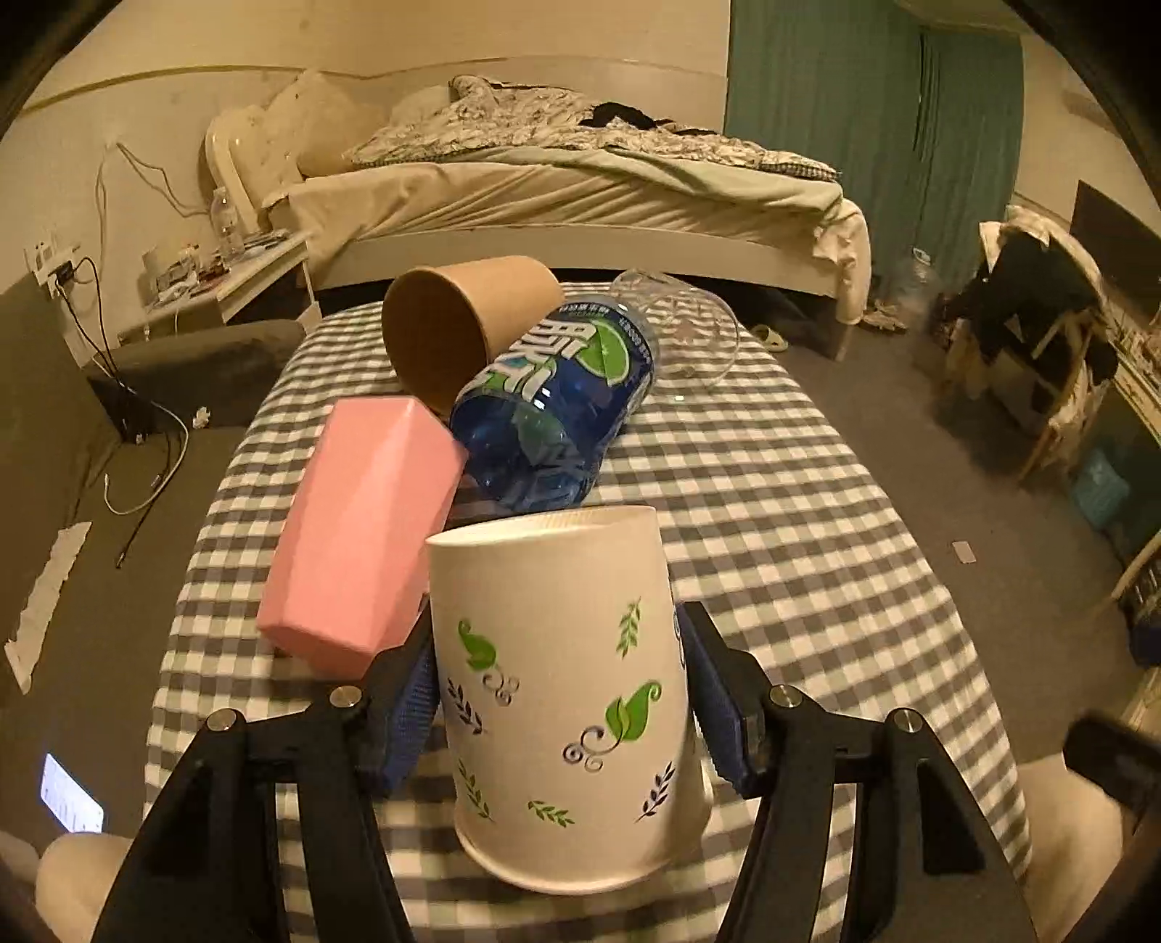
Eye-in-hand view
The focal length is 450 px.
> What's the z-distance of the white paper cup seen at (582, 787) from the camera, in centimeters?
7.3 cm.
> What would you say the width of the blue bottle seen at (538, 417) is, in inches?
2.3 in.
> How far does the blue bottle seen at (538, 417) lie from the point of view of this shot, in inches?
6.3 in.
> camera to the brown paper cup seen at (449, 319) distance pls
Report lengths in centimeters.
25.5 cm.
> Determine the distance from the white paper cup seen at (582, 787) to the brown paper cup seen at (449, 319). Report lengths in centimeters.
25.6 cm.
